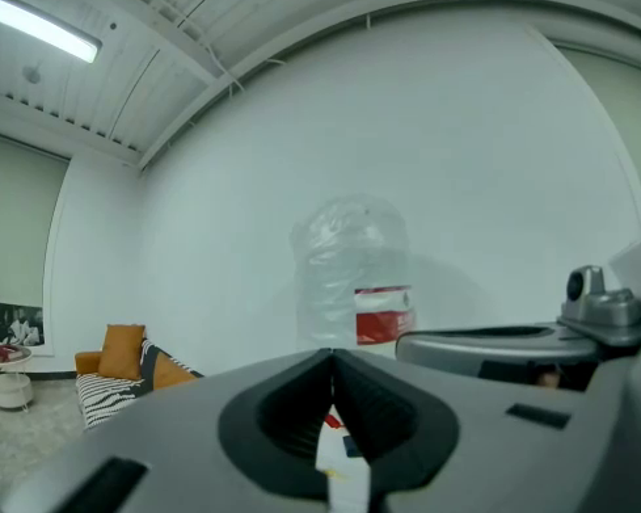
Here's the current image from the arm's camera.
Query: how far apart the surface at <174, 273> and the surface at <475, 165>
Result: 177.9 cm
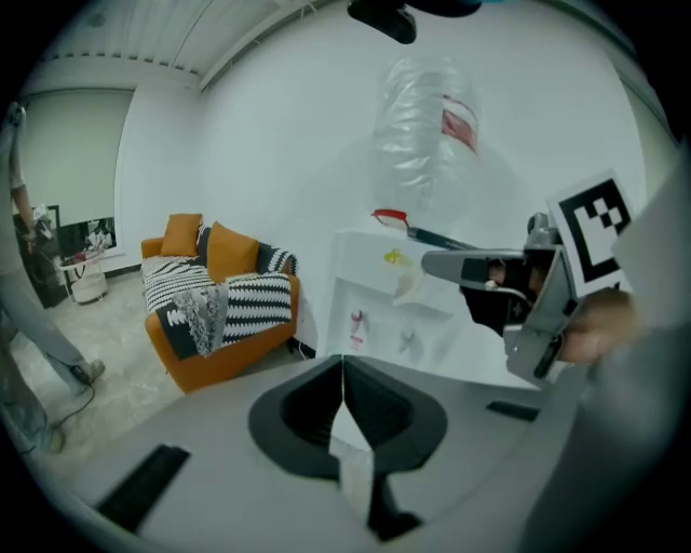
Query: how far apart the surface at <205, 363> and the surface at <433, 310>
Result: 75.6 cm
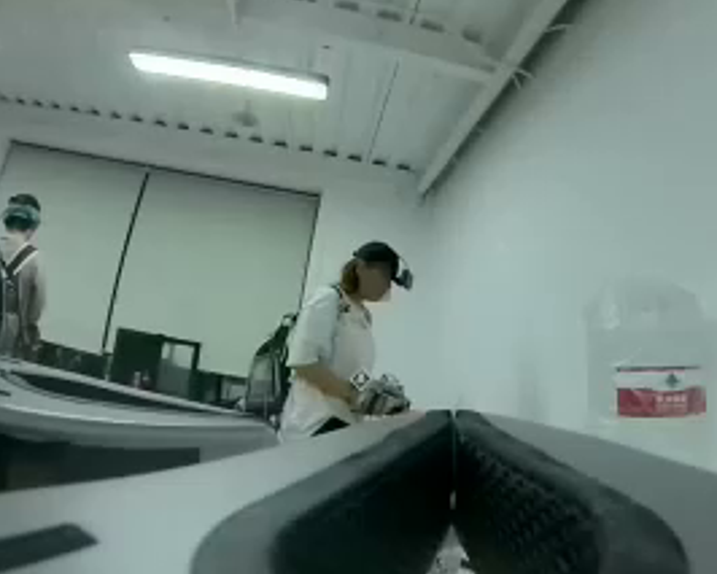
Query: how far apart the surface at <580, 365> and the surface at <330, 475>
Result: 145.4 cm
